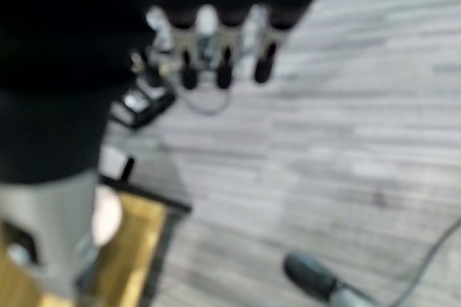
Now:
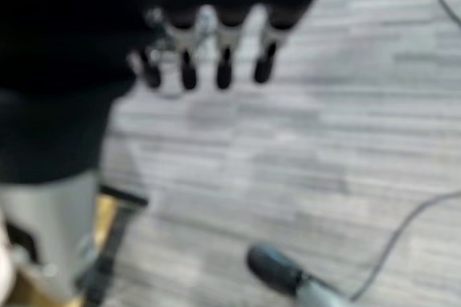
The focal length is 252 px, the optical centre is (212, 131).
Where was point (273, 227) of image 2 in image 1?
[309, 236]
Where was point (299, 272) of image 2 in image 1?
[334, 280]
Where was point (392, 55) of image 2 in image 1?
[431, 67]
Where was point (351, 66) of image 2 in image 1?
[387, 78]
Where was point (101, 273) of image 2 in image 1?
[153, 272]
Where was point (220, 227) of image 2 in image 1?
[258, 234]
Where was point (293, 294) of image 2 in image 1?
[327, 301]
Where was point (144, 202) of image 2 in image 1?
[188, 209]
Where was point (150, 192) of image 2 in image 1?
[193, 200]
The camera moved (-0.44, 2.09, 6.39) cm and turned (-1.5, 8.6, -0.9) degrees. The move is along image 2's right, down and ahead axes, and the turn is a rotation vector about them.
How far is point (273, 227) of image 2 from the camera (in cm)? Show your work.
Match in image 1: (309, 236)
Lens distortion: small
Corrected for the turn = (309, 236) rotated by (1.5, -8.6, 0.9) degrees = (265, 225)
Parallax in x = 265 − 273 = -8 px, too small to triangulate
Depth ≈ 57.3 cm
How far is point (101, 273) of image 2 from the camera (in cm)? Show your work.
Match in image 1: (153, 272)
Lens distortion: small
Corrected for the turn = (153, 272) rotated by (1.5, -8.6, 0.9) degrees = (110, 269)
Parallax in x = 110 − 101 = 9 px, too small to triangulate
Depth ≈ 65.7 cm
